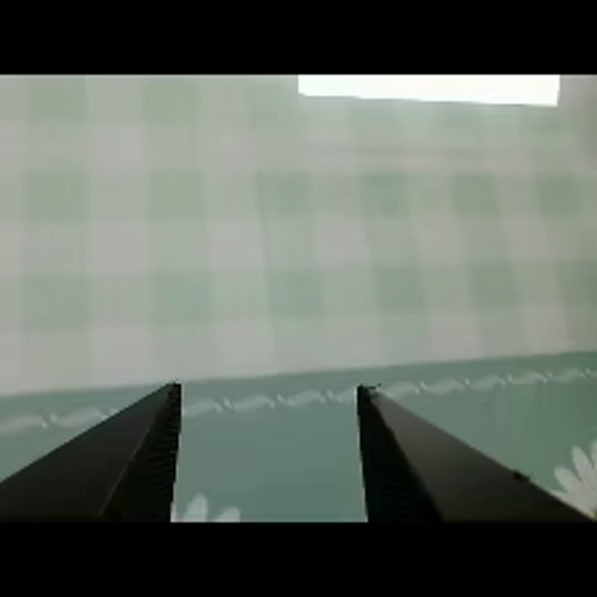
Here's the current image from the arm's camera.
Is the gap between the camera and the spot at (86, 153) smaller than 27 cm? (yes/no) No
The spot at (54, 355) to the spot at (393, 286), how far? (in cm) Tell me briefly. The distance from the spot at (54, 355) to the spot at (393, 286) is 23.4 cm.
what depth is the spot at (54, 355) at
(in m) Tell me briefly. In camera coordinates, the spot at (54, 355) has a depth of 0.388 m.
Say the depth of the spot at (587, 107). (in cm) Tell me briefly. The camera sees the spot at (587, 107) at a depth of 55.5 cm.
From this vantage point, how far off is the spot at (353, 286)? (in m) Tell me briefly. The spot at (353, 286) lies at roughly 0.453 m from the camera.
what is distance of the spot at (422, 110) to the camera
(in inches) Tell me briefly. Along the camera's viewing axis, the spot at (422, 110) is 20.1 in out.
